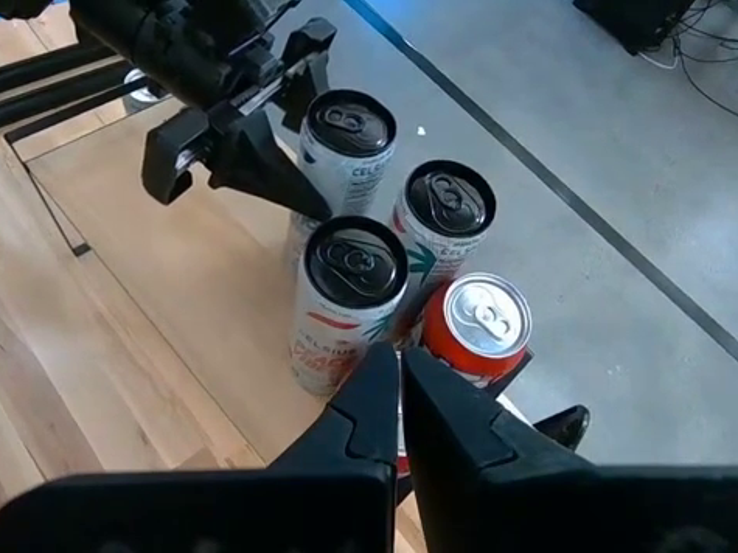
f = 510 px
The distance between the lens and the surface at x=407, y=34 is 221 cm.
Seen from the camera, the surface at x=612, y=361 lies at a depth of 159 cm.
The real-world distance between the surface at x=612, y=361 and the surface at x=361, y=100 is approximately 154 cm.
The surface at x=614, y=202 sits 193 cm from the camera.
